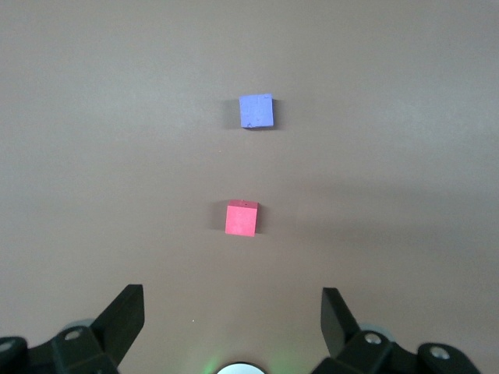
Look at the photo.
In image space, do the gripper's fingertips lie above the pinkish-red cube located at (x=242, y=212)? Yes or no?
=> No
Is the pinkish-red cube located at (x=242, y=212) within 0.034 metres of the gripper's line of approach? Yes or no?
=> Yes
